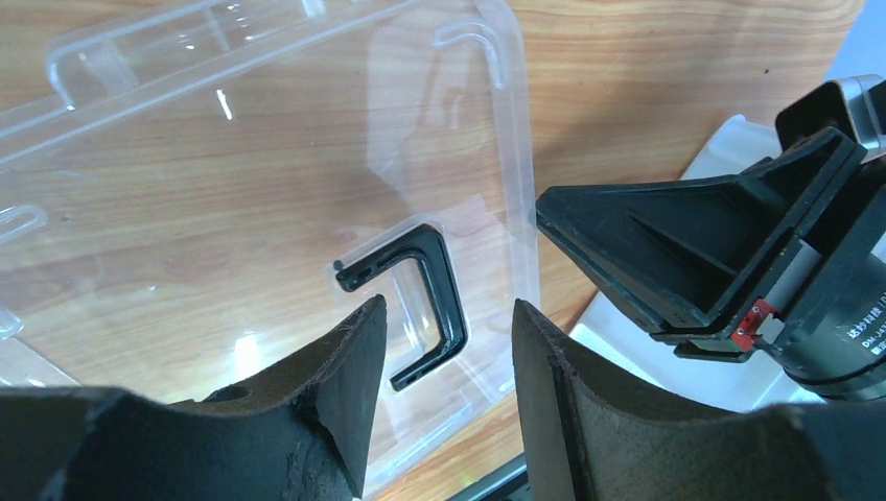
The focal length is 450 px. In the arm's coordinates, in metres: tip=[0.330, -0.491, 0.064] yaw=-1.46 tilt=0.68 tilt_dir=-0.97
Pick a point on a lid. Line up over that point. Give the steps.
Lid: at (262, 133)
Going straight down, the gripper lands at: (391, 255)
Offset right in the image ≈ -0.035 m
Offset up in the image ≈ 0.052 m
Image right, in the arm's axes = (cos(yaw), sin(yaw)) = (cos(-1.46), sin(-1.46)) = (0.111, -0.994)
Image up, in the arm's axes = (-sin(yaw), cos(yaw)) = (0.994, 0.111)
Move = offset right · image right + offset up · image up = -0.035 · (0.111, -0.994) + 0.052 · (0.994, 0.111) = (0.048, 0.041) m
New position = tip + move = (0.330, -0.491) + (0.048, 0.041) = (0.378, -0.450) m
Distance to move = √(0.048² + 0.041²) = 0.063 m
Lined up to begin with (within 0.02 m)? 0.063 ≥ 0.02, so no
